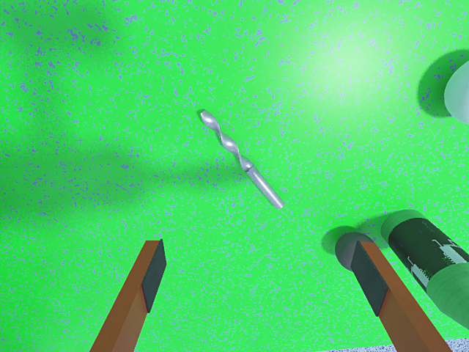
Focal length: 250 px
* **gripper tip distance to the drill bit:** 110 millimetres
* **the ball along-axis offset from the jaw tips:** 91 millimetres
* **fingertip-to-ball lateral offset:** 96 millimetres right
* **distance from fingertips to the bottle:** 165 millimetres
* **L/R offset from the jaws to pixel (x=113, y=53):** 111 millimetres left
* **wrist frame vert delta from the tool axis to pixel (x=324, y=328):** 238 millimetres down
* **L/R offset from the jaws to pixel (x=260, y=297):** 17 millimetres right
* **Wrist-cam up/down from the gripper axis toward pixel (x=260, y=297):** down
